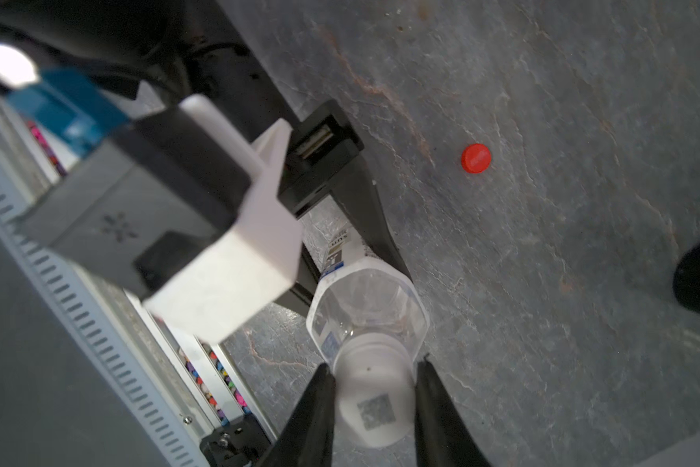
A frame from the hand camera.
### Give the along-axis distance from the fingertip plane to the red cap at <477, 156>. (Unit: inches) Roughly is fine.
Around 9 in to go.

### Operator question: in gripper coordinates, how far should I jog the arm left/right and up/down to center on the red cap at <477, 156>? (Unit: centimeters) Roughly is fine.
Shift 11 cm to the right and 3 cm up.

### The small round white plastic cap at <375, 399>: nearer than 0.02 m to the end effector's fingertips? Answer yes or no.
yes

